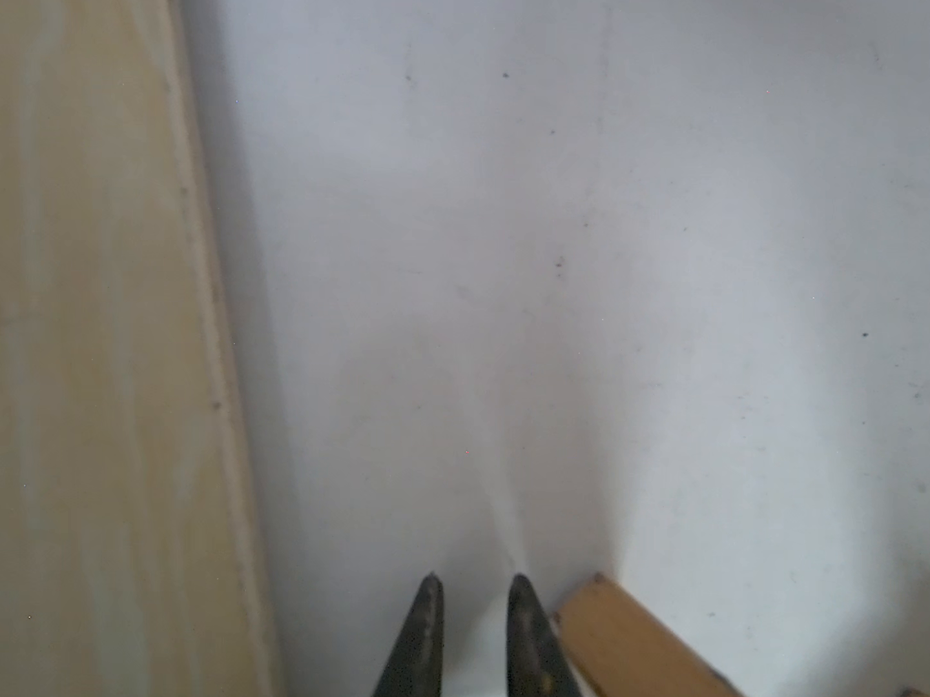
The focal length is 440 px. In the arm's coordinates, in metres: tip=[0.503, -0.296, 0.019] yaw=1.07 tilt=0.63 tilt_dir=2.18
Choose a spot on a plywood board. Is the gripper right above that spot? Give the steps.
Plywood board: at (62, 612)
Going straight down, the gripper lands at: (466, 589)
Error right in the picture ≈ -0.074 m
Error up in the picture ≈ 0.005 m, after correcting for the viewing angle (in raw pixels, the point is below the landing spot)
Picture right, in the arm's axes = (cos(yaw), sin(yaw)) = (cos(1.07), sin(1.07)) = (0.480, 0.877)
Picture up, in the arm's axes = (-sin(yaw), cos(yaw)) = (-0.877, 0.480)
Move = error right * picture right + error up * picture up = -0.074 * (0.480, 0.877) + 0.005 * (-0.877, 0.480) = (-0.040, -0.062) m
New position = tip + move = (0.503, -0.296) + (-0.040, -0.062) = (0.463, -0.358) m
Length of the move = sqrt((-0.040)^2 + (-0.062)^2) = 0.074 m
Lined up (within 0.02 m)? 0.074 >= 0.02, so no
